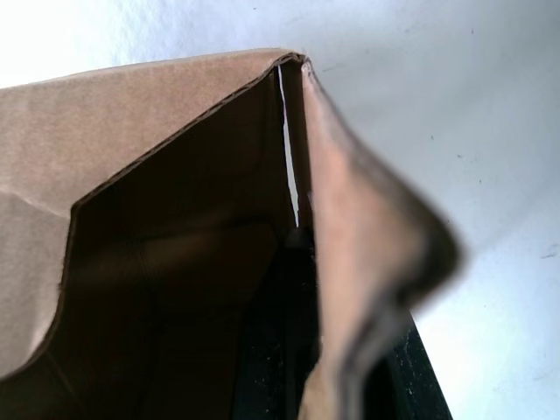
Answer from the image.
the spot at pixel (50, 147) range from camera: 5.4 cm
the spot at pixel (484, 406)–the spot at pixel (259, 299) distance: 18.7 cm
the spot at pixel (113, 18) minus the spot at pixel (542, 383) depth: -5.3 cm
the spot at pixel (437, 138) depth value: 15.0 cm
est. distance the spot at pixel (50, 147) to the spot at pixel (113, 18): 10.7 cm
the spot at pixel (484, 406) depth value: 18.5 cm
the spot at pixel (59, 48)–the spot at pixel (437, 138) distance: 15.9 cm
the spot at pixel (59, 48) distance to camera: 13.4 cm
